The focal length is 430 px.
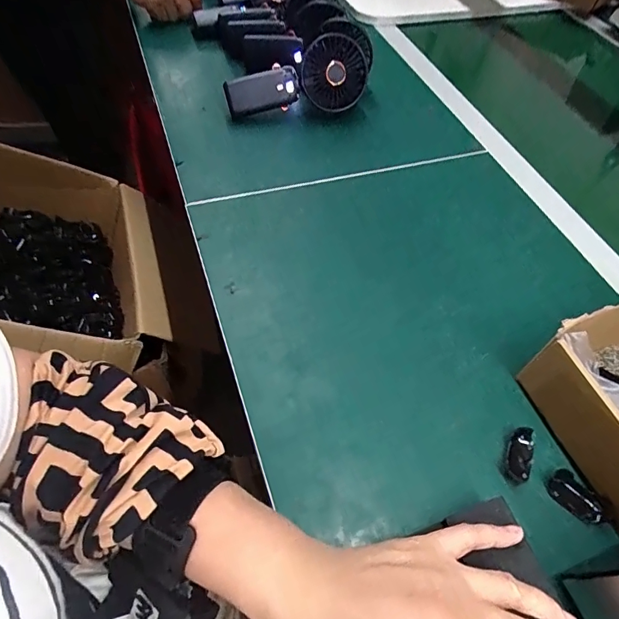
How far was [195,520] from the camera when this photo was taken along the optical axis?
248mm

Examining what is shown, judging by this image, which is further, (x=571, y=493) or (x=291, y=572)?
(x=571, y=493)

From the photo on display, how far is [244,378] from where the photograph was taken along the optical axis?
380 mm

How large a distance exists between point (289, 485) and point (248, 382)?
3.64 inches

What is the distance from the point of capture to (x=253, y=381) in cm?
37.7

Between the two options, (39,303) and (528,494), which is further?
(39,303)

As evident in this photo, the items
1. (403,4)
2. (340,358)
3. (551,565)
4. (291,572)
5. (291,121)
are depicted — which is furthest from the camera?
(403,4)

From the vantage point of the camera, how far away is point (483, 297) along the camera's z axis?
0.455 metres

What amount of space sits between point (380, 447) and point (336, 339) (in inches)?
4.33

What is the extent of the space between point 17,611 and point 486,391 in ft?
1.164

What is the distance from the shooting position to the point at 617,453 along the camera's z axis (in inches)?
12.72

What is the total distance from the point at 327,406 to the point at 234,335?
0.110 m

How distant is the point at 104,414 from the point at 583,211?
1.506 metres

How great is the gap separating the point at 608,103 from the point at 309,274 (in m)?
0.909

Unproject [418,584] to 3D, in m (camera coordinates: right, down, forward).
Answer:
(0.058, 0.147, 0.230)

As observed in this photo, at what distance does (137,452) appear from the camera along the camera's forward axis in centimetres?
26.0

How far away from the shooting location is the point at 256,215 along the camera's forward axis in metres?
0.515

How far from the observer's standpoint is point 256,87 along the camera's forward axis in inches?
26.09

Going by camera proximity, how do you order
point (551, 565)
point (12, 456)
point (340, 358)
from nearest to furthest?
point (12, 456) < point (551, 565) < point (340, 358)

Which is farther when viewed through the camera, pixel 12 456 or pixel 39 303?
pixel 39 303

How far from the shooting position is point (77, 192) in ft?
3.438

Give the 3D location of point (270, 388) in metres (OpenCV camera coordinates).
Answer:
(-0.034, 0.069, 0.373)

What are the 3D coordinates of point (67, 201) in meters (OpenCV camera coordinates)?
(-0.598, -0.267, 1.067)
